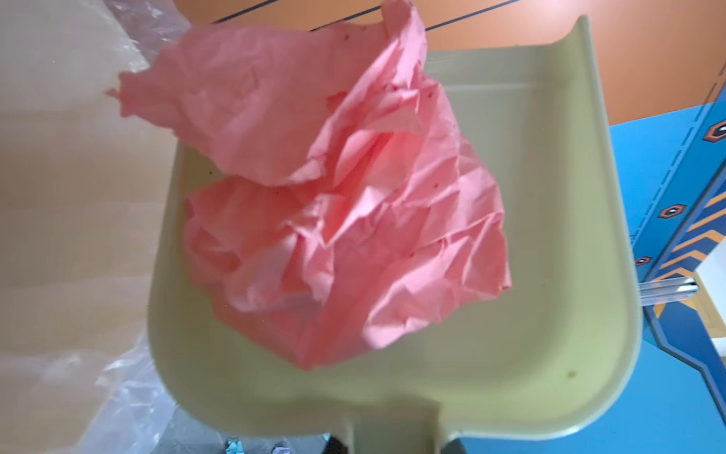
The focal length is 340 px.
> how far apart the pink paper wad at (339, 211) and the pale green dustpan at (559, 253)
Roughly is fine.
They're about 7cm apart.
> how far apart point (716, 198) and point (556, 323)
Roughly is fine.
They're about 76cm apart.
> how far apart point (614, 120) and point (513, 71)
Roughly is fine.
They're about 46cm apart.
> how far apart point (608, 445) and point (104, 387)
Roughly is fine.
They're about 101cm apart.
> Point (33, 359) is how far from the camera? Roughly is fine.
About 14cm from the camera.
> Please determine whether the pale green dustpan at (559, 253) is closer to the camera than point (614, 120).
yes
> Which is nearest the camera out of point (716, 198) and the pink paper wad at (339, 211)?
Should be the pink paper wad at (339, 211).
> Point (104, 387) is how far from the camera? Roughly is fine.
It's 14cm away.
